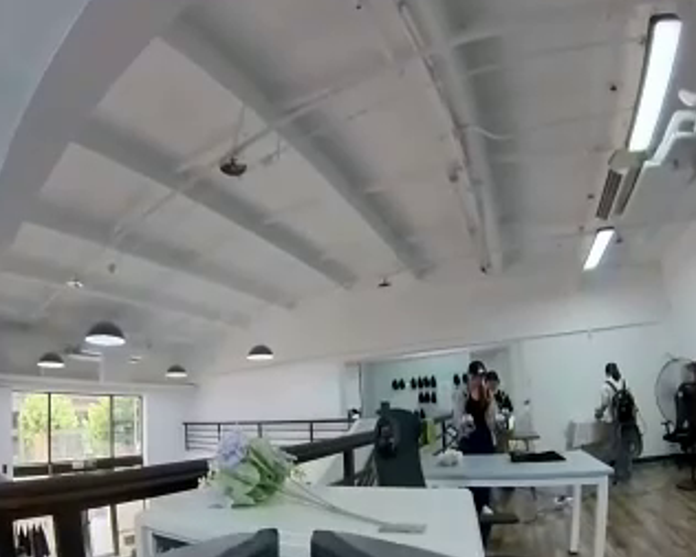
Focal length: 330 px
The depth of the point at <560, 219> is 15.0 feet.
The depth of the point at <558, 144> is 10.7 feet.
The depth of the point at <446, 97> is 8.8 feet.
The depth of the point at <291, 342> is 23.6 feet.
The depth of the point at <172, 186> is 11.5 feet.
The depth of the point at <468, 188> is 12.2 feet.
